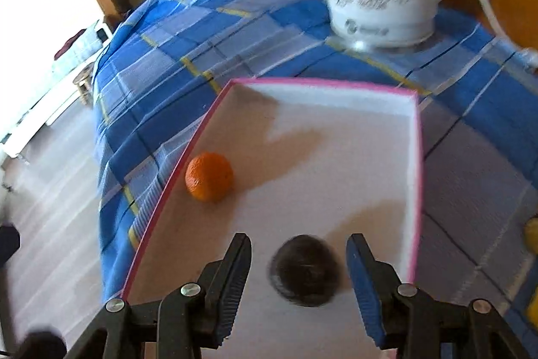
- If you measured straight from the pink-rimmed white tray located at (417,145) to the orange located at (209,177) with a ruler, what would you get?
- ~6.3 in
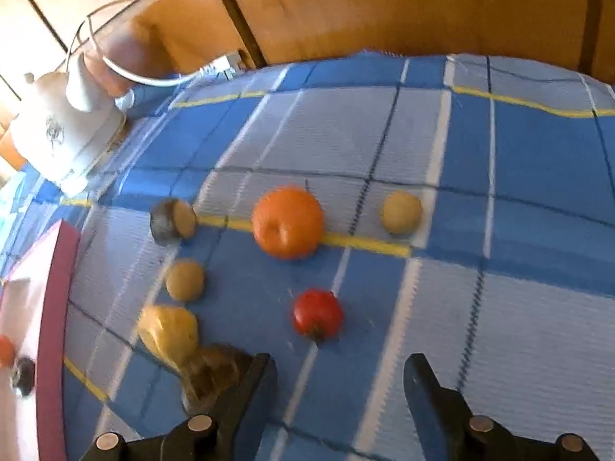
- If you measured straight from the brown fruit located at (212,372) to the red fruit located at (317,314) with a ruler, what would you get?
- ~2.4 in
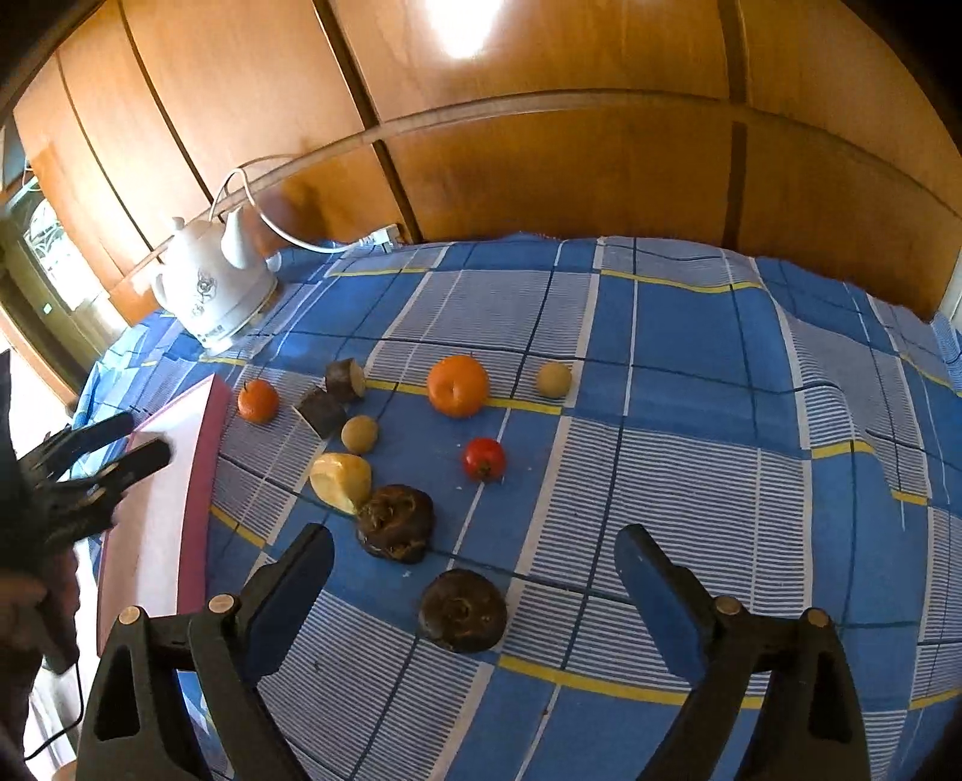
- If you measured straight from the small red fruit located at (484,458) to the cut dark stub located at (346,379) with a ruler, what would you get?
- ~5.1 in
